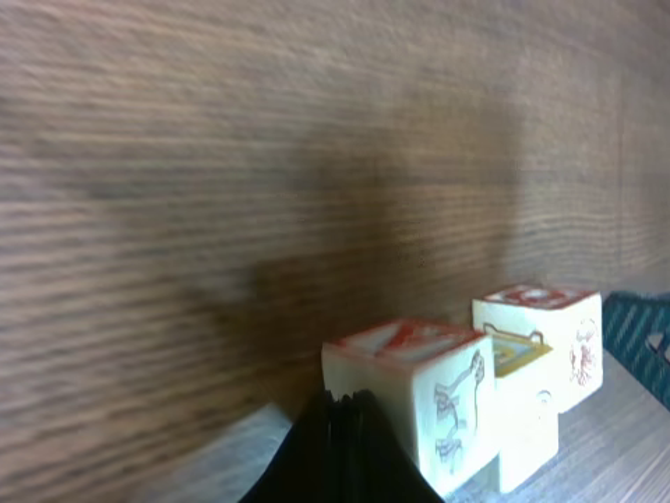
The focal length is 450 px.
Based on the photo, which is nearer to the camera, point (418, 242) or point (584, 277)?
point (418, 242)

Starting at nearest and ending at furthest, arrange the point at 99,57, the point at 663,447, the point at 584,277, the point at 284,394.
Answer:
1. the point at 99,57
2. the point at 284,394
3. the point at 584,277
4. the point at 663,447

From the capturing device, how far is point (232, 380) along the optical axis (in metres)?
0.10

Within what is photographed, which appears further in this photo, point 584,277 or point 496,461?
point 584,277

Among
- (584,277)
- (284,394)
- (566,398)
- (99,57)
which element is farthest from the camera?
(584,277)

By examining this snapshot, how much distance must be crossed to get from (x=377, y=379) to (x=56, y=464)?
0.06 meters

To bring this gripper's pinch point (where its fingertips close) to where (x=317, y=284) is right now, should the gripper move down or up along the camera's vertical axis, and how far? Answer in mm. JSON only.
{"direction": "up", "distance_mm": 26}

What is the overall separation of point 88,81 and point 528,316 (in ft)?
0.40

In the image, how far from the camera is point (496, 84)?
0.15 m

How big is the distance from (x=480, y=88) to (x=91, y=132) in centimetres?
11.8

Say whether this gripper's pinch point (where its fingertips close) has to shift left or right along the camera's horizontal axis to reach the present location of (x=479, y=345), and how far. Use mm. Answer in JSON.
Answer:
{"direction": "right", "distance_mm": 30}

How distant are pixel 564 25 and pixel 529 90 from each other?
0.136ft

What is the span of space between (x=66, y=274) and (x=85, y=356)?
15mm

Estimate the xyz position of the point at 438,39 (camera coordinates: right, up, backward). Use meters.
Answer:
(0.031, 0.064, -0.135)

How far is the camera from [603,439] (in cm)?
21.8

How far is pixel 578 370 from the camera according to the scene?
13.0 cm

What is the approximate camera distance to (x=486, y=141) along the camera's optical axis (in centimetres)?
15.1

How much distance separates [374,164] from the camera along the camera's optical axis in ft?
0.40

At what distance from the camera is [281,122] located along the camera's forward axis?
103mm

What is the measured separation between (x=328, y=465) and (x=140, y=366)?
0.04 meters

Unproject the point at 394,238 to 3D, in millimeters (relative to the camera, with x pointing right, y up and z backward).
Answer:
(17, 4, -126)

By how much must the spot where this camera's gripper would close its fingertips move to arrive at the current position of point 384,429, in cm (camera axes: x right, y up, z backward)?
(0.6, 0.5, 2.2)

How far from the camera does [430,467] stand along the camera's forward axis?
0.09 meters

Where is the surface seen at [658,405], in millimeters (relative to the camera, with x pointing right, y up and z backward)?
(197, -94, -267)

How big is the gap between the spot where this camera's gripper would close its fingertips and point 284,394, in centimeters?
1.7

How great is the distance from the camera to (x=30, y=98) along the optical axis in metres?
0.07
